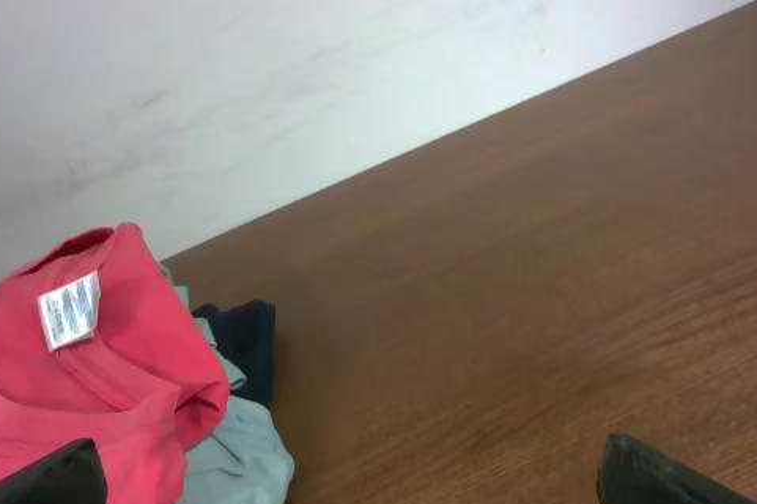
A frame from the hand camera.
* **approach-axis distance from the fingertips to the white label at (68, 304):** 16.8cm.
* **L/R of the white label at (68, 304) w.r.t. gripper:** Left.
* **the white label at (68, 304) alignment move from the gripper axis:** 15.4cm left, then 5.8cm down.
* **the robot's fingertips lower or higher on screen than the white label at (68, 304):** Lower.
